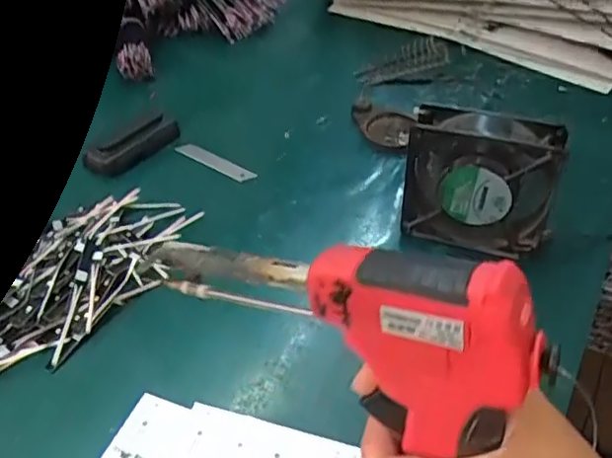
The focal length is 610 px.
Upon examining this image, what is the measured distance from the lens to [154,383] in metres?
0.448

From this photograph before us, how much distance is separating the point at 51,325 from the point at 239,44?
48.9 centimetres

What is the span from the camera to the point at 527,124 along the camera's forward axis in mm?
480

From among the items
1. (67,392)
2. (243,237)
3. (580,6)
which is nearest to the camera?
(67,392)

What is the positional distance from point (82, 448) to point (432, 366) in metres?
0.296

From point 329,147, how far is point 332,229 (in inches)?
4.32

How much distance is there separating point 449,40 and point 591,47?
178mm

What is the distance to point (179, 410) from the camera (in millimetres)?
432

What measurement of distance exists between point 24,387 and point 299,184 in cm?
30.7

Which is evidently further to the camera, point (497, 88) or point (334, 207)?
point (497, 88)

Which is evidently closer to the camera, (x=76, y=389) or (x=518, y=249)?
(x=76, y=389)

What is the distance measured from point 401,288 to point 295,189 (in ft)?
1.272

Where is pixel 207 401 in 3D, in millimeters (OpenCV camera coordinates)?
(-71, 124, 438)

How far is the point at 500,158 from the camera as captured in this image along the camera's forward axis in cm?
48.2

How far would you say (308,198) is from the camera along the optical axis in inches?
23.66

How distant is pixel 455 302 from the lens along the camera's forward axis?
21.6 cm

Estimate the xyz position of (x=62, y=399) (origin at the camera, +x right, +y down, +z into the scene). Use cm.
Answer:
(-17.7, 12.4, 44.2)

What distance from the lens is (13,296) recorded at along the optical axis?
1.588 feet

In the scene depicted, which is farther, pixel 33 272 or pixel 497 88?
pixel 497 88

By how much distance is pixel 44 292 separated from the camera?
48.6 cm

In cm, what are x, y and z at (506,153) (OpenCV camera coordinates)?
(15.7, -5.9, 47.4)

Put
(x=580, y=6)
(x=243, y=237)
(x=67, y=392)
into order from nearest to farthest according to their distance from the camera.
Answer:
1. (x=67, y=392)
2. (x=243, y=237)
3. (x=580, y=6)

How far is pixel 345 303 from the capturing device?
0.789ft
